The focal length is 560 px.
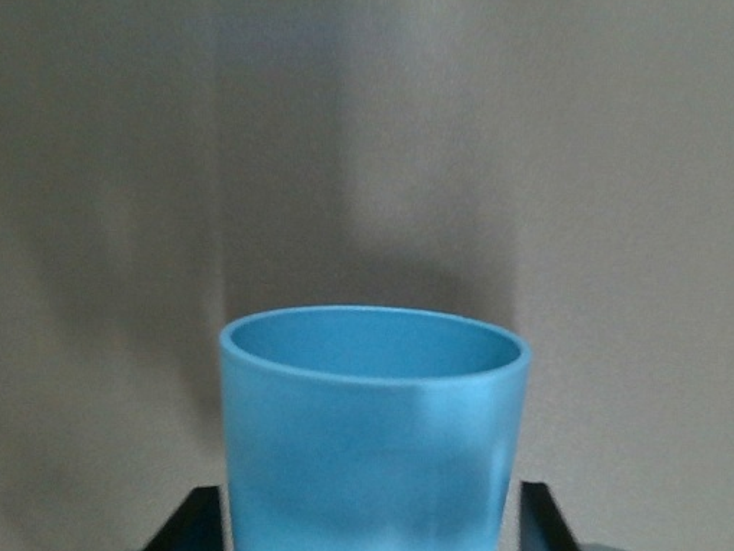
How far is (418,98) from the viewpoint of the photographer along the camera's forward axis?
0.579 ft

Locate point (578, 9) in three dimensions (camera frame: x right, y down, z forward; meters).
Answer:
(0.067, -0.084, 0.174)

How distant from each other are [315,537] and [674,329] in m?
0.13

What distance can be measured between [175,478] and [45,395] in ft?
0.15

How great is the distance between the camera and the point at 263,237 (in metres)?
0.18

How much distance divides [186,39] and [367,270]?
3.47 inches

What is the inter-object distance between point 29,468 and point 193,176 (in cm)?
10.5

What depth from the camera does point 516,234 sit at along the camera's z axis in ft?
0.58

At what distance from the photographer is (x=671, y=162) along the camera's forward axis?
176mm

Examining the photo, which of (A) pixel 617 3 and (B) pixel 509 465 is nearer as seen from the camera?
(B) pixel 509 465

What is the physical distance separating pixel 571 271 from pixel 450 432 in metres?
0.08

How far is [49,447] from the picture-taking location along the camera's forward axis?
0.18 meters

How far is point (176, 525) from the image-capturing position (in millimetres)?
131

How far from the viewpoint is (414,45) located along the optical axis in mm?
176

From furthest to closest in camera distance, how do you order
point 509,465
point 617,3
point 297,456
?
point 617,3 > point 509,465 > point 297,456

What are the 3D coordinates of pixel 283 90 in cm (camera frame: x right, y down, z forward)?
(-2.5, -5.7, 17.5)

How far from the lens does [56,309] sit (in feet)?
0.58

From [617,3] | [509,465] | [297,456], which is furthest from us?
[617,3]

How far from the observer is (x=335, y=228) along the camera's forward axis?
6.95 inches

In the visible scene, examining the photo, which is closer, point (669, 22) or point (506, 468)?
point (506, 468)

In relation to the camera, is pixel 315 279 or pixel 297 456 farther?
pixel 315 279

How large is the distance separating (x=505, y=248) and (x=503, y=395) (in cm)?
6.3

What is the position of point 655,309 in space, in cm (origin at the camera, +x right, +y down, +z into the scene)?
(9.6, 1.1, 17.7)
